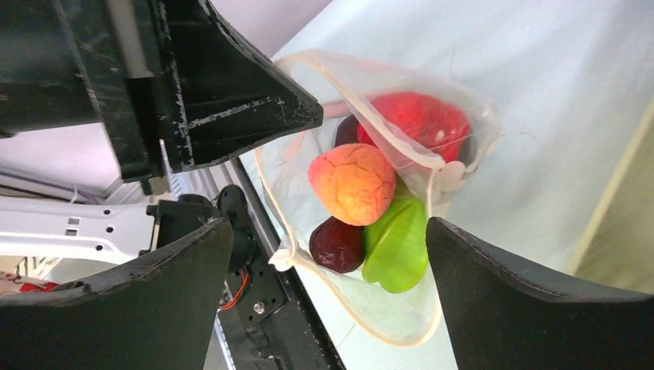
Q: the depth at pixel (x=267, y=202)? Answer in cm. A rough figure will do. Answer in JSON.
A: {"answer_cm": 47}
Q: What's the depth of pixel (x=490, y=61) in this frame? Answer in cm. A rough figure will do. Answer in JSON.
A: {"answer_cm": 39}
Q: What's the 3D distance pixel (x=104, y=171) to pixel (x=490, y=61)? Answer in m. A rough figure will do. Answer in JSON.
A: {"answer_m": 0.67}
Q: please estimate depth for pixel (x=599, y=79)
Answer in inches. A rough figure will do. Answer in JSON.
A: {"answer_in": 13}
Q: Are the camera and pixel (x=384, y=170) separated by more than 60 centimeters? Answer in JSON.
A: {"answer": false}
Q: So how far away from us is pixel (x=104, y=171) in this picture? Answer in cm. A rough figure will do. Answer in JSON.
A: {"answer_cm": 63}
